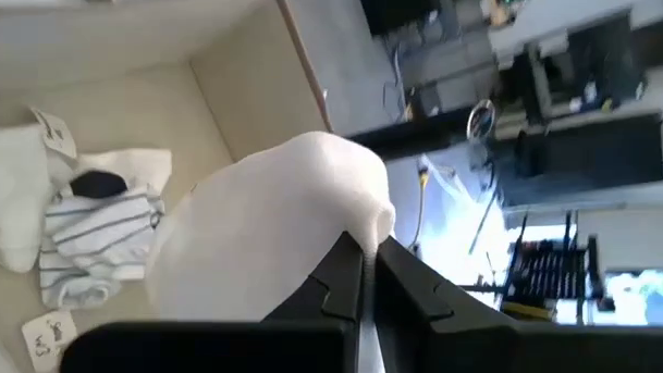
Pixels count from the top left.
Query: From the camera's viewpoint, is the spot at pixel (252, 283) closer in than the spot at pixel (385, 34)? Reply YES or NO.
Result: YES
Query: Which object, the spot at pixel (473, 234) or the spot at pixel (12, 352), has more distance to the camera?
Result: spot at pixel (473, 234)
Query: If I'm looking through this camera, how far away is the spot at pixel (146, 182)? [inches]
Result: 15.4
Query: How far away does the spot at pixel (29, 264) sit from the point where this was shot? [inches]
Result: 12.5
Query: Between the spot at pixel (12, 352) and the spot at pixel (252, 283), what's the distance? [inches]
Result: 13.1
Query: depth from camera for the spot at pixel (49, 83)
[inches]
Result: 13.1
